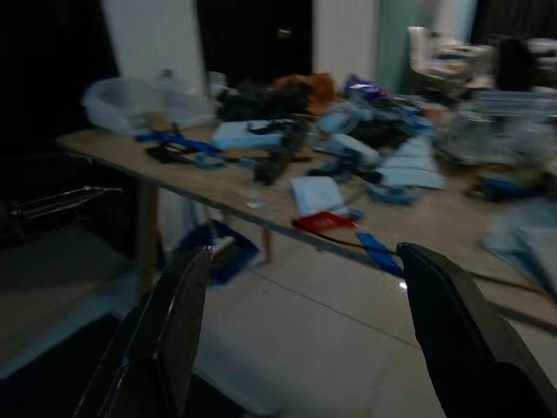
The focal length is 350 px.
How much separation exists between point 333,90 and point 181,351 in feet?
2.71

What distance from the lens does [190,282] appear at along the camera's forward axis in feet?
0.30

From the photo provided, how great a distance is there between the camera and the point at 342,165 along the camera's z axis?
20.23 inches

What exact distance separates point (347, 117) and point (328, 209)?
0.883 ft

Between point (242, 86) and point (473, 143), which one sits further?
point (242, 86)

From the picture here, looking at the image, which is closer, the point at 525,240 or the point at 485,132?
the point at 525,240

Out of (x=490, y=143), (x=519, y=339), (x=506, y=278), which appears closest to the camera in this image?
(x=519, y=339)

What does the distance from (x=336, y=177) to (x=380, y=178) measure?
0.06m

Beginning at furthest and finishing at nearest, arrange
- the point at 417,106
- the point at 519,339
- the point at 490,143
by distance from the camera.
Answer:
the point at 417,106 > the point at 490,143 > the point at 519,339

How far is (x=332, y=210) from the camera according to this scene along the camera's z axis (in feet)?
1.41

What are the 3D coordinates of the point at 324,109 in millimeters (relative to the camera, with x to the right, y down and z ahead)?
(107, -216, 816)

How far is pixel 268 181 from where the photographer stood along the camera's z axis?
513mm

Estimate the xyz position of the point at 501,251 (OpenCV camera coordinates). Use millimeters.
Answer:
(214, 46, 336)

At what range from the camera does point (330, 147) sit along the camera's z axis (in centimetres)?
59.2

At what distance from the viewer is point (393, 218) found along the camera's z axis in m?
0.41

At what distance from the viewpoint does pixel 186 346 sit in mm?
84

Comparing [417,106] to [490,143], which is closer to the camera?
[490,143]

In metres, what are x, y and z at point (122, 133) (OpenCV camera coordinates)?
(-0.343, -0.153, 0.781)

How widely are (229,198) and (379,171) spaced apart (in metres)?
0.21

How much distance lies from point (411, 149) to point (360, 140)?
10.7cm

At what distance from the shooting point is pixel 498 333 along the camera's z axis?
7.1 centimetres

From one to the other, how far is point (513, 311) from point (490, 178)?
0.22m

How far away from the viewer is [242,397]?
97.6 cm
